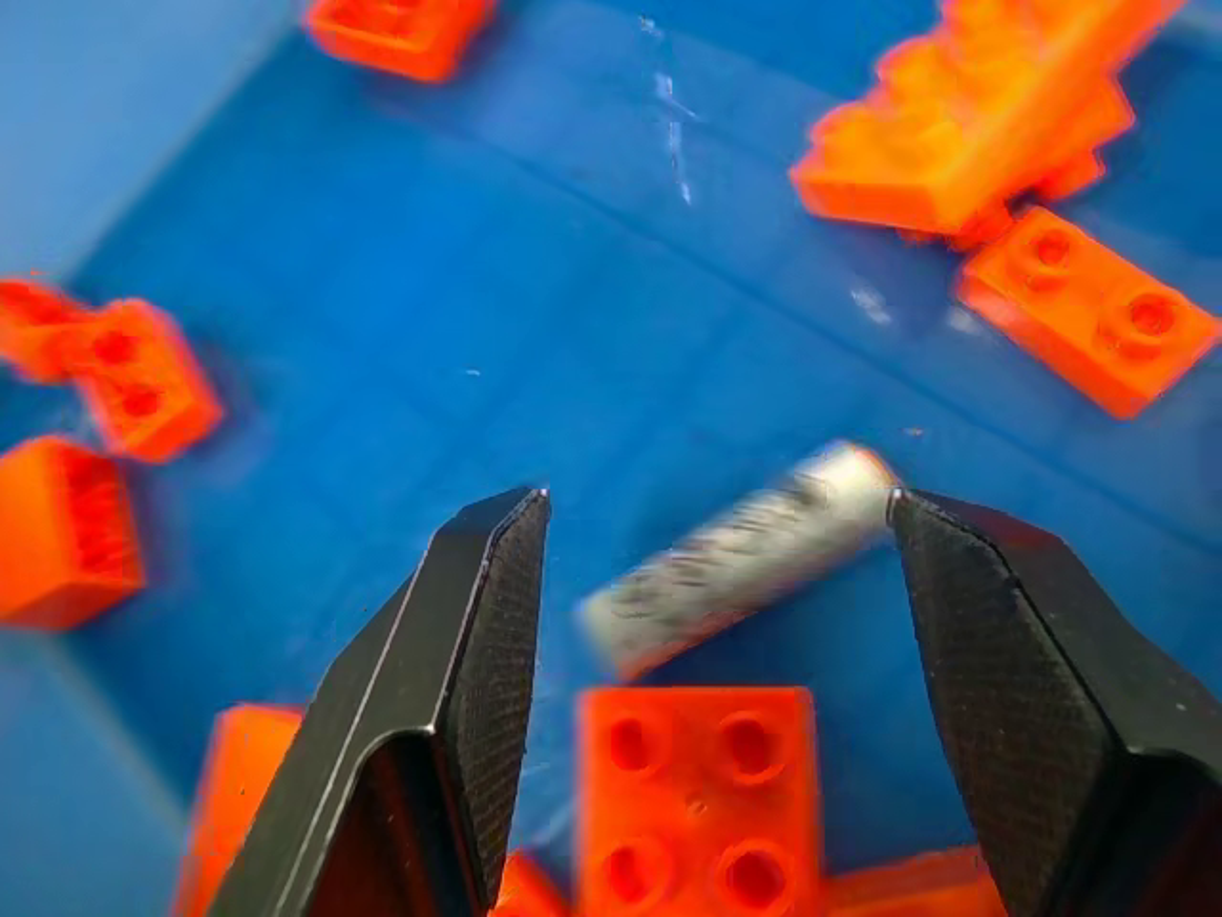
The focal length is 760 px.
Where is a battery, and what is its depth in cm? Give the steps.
Location: (734, 556)
Edges: (598, 654), (889, 469)
Size in the image = √((889 - 598)² + (654 - 469)²) = 345 px
True size ≈ 5.3 cm
Depth = focal length × true size / size in the image = 760 × 5.3 / 345 = 11.7 cm
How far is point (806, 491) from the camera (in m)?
0.115
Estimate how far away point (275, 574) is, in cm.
14.4
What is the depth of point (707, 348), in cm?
14.2
